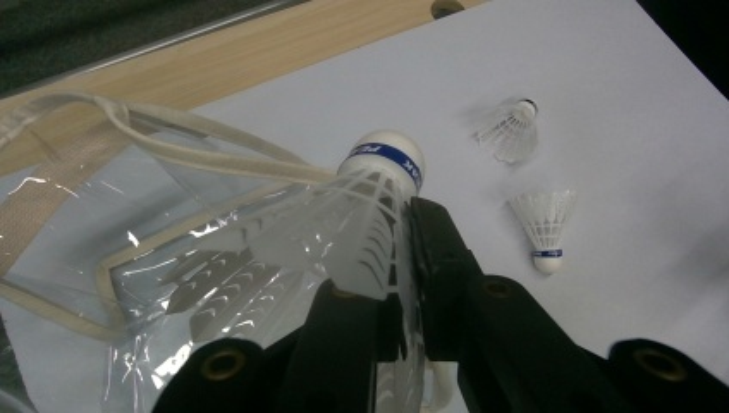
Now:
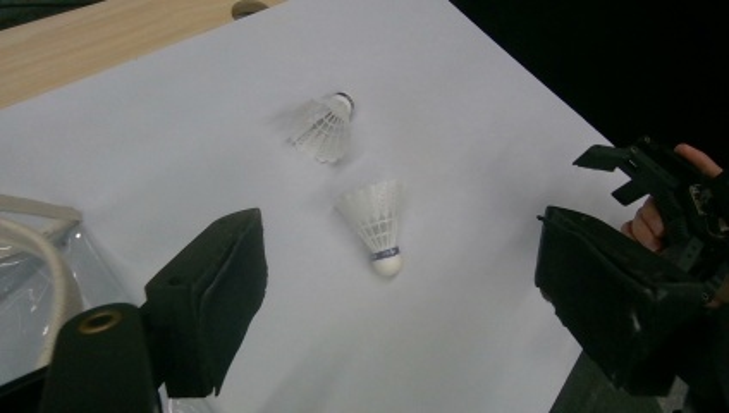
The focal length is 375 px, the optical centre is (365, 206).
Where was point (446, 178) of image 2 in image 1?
[612, 194]
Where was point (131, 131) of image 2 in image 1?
[352, 109]
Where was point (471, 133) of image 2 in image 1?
[645, 154]
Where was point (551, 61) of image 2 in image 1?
out of view
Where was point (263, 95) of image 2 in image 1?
[456, 91]
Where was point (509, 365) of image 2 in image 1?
hidden
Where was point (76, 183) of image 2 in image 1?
[312, 146]
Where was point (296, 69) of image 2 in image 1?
[486, 70]
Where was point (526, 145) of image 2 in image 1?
[704, 175]
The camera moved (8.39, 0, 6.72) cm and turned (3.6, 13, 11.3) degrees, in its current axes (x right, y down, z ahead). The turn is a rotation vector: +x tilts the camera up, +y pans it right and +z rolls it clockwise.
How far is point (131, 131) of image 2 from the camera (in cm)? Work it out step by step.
Same point in image 1: (352, 109)
Lens distortion: small
Corrected for the turn = (352, 109) rotated by (-3.6, -13, -11.3) degrees = (249, 143)
Shift in x = 249 - 131 = 118 px
Pixels from centre = 249 - 365 = -116 px
Depth = (focal length * move right - pixels from centre * move ahead) / shift = (375 * 8.39 - (-116) * 6.72) / 118 = (3146.25 - (-779.52)) / 118 = 3925.77 / 118 = 33.3 cm
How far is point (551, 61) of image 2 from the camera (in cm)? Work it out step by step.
Same point in image 1: out of view, so can't triangulate
Depth by eye: about 55.3 cm
